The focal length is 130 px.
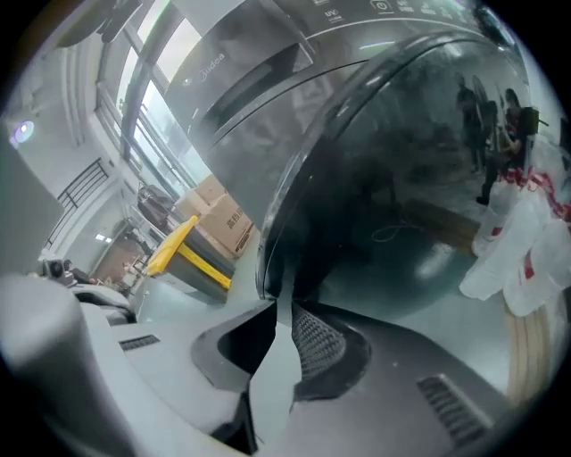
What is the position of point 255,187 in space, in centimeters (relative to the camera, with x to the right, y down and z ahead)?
(-4.6, -7.0, 20.5)

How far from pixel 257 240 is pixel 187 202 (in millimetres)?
718

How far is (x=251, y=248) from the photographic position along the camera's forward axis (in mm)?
1244

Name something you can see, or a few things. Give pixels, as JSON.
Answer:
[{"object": "door", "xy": [401, 178]}]

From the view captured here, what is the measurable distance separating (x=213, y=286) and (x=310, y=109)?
3.454 feet

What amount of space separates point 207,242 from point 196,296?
16.19 inches

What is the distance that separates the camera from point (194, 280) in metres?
0.735

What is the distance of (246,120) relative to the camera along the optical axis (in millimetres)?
128

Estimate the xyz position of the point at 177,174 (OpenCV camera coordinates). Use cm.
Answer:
(-187.8, -100.8, 189.7)

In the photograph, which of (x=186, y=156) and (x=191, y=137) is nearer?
(x=191, y=137)

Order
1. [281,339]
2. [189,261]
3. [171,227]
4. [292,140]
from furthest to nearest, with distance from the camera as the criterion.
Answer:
[171,227] → [189,261] → [281,339] → [292,140]

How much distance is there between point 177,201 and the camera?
109.9 centimetres

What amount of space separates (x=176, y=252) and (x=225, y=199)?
61.6 cm

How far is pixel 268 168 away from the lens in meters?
0.172

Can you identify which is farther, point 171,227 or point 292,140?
point 171,227

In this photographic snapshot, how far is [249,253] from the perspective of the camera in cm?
119.6

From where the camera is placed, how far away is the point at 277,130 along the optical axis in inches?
5.15

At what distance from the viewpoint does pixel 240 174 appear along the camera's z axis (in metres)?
0.191
